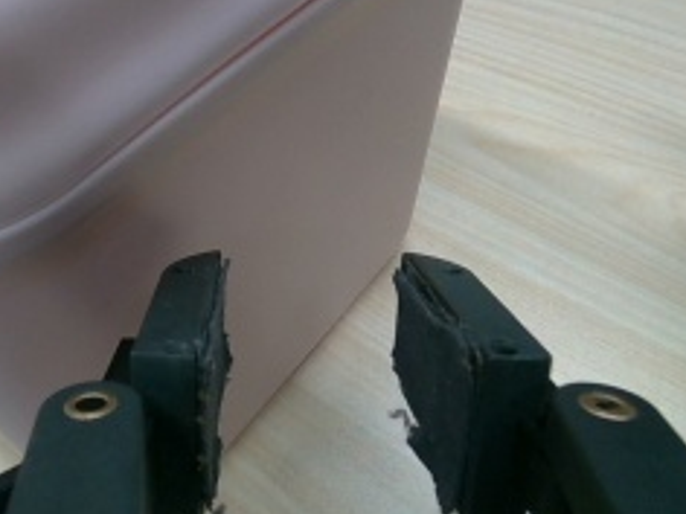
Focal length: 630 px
hey which is further back, the box near <79, 59> or pixel <547, 88>
A: the box near <79, 59>
B: pixel <547, 88>

B

how far is the box near <79, 59> from pixel <661, 207> in real life
A: 20 inches
B: 9 inches

B

which one closer to camera, pixel <388, 158> or pixel <527, 454>?
A: pixel <388, 158>
B: pixel <527, 454>

B

